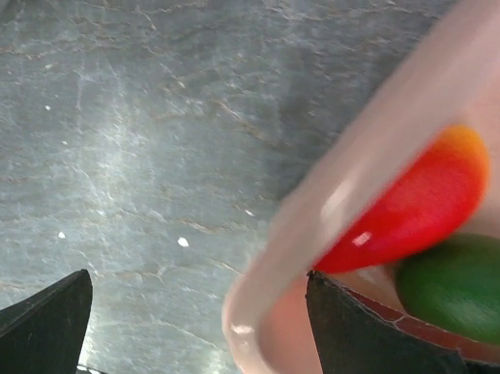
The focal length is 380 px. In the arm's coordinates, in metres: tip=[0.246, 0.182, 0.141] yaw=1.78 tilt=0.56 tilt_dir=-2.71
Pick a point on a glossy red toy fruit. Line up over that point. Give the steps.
Glossy red toy fruit: at (439, 192)
Where the gripper would land: (223, 195)
Gap right in the image ~ 0.120 m
Gap up in the image ~ 0.020 m
Image right, in the arm's axes = (cos(yaw), sin(yaw)) = (cos(1.78), sin(1.78)) = (-0.208, 0.978)
Image up, in the arm's axes = (-sin(yaw), cos(yaw)) = (-0.978, -0.208)
Move = gap right * image right + gap up * image up = 0.120 * (-0.208, 0.978) + 0.020 * (-0.978, -0.208) = (-0.045, 0.113) m
Target = tip + move = (0.246, 0.182) + (-0.045, 0.113) = (0.201, 0.295) m
Length of the move = sqrt((-0.045)**2 + 0.113**2) = 0.122 m
Already lined up (within 0.02 m)? 0.122 >= 0.02, so no
